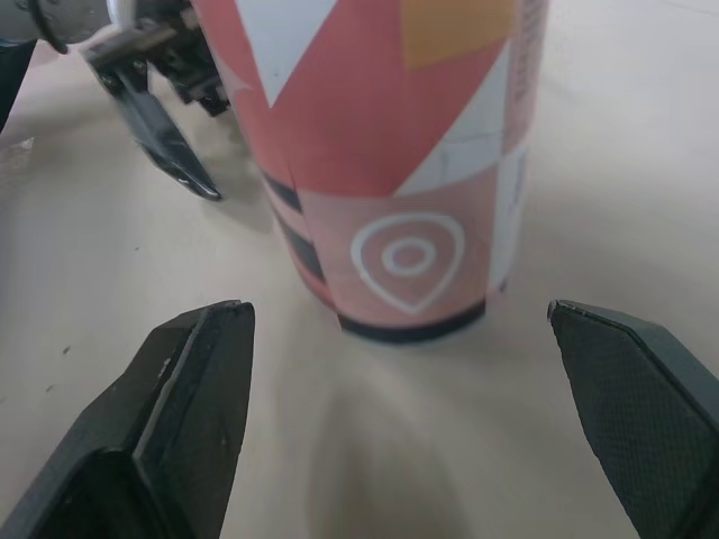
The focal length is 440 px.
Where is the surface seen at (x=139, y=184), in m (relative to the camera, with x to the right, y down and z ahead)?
(-0.099, -0.037, 0.196)

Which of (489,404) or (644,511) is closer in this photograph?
(644,511)

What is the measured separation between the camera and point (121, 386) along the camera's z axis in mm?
63

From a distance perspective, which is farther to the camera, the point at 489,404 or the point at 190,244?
the point at 190,244

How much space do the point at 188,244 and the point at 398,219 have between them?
0.331 ft

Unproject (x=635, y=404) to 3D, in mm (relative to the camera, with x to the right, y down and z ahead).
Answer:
(45, 22, 72)

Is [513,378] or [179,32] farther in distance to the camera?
[179,32]

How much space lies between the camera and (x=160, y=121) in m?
0.173

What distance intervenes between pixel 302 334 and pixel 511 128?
0.245 ft

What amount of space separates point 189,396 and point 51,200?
186mm

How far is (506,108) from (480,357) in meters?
0.058

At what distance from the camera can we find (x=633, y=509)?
72 mm

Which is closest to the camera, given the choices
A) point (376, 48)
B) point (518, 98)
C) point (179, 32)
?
point (376, 48)

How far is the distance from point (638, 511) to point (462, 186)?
6.3 cm

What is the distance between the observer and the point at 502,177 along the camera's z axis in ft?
0.308

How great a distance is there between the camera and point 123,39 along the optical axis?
17.8cm

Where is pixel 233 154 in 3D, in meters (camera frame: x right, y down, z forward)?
(-0.058, -0.052, 0.201)

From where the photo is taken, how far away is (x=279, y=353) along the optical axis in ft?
0.397

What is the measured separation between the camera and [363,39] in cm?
6.4

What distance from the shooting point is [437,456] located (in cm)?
9.7

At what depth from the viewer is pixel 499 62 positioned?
2.93 inches

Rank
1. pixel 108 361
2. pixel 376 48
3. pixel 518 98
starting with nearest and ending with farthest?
pixel 376 48 < pixel 518 98 < pixel 108 361
